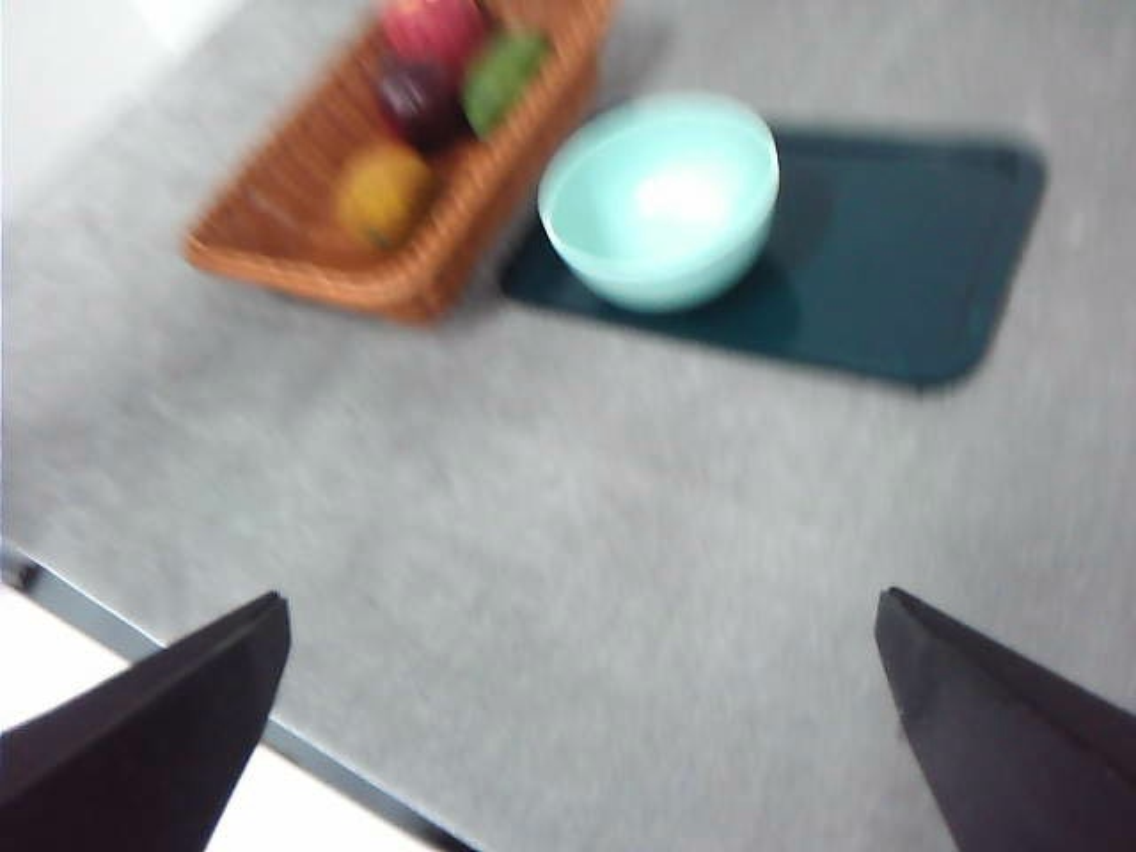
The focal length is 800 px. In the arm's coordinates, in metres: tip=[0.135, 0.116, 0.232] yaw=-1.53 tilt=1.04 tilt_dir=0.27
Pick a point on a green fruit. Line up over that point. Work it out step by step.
Green fruit: at (503, 71)
Where the gripper would land: (790, 843)
Error right in the picture: about -0.103 m
Error up in the picture: about 0.419 m
Picture right, in the arm's axes = (cos(yaw), sin(yaw)) = (cos(-1.53), sin(-1.53)) = (0.041, -0.999)
Picture up, in the arm's axes = (-sin(yaw), cos(yaw)) = (0.999, 0.041)
Move = error right * picture right + error up * picture up = -0.103 * (0.041, -0.999) + 0.419 * (0.999, 0.041) = (0.414, 0.120) m
Goal = tip + move = (0.135, 0.116) + (0.414, 0.120) = (0.549, 0.236) m
Distance to move = sqrt(0.414^2 + 0.120^2) = 0.431 m
Lined up before moving (within 0.02 m)? 0.431 >= 0.02, so no
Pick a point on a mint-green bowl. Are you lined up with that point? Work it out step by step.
Mint-green bowl: at (661, 194)
Where the gripper would land: (790, 843)
Error right in the picture: about -0.019 m
Error up in the picture: about 0.319 m
Picture right, in the arm's axes = (cos(yaw), sin(yaw)) = (cos(-1.53), sin(-1.53)) = (0.041, -0.999)
Picture up, in the arm's axes = (-sin(yaw), cos(yaw)) = (0.999, 0.041)
Move = error right * picture right + error up * picture up = -0.019 * (0.041, -0.999) + 0.319 * (0.999, 0.041) = (0.318, 0.032) m
Goal = tip + move = (0.135, 0.116) + (0.318, 0.032) = (0.453, 0.148) m
Distance to move = sqrt(0.318^2 + 0.032^2) = 0.320 m
Lined up (within 0.02 m)? 0.320 >= 0.02, so no
